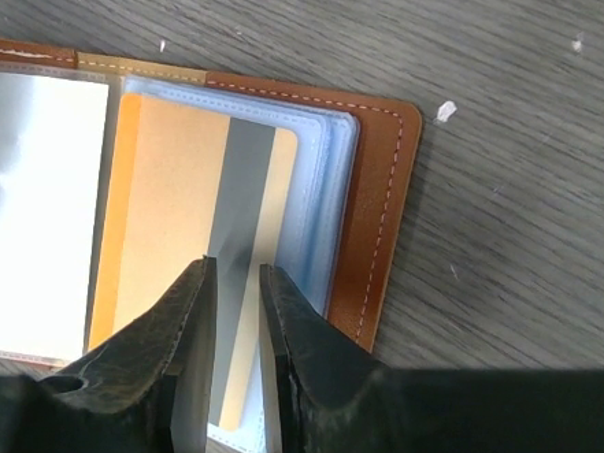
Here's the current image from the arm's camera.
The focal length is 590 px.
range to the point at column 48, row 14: 7.0in.
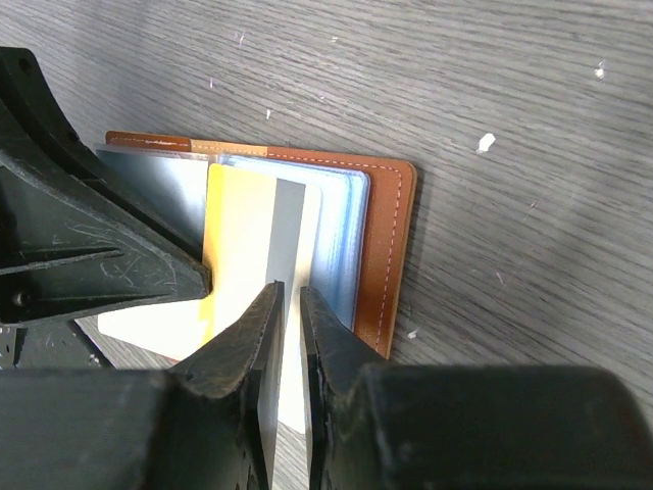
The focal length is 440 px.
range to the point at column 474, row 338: 5.2in.
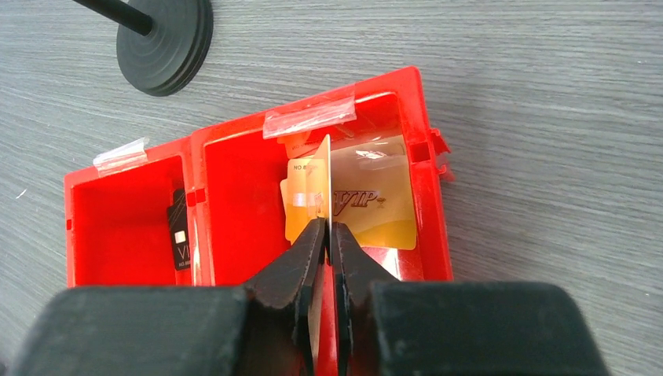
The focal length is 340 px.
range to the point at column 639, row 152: 6.4in.
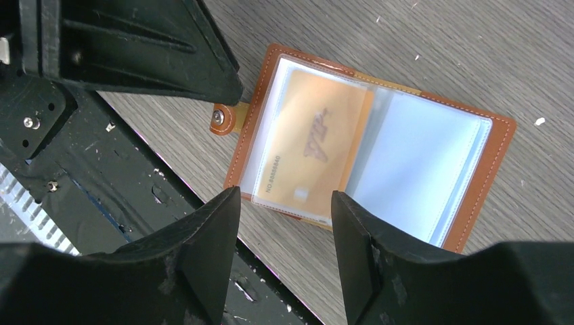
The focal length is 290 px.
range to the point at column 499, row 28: 6.8in.
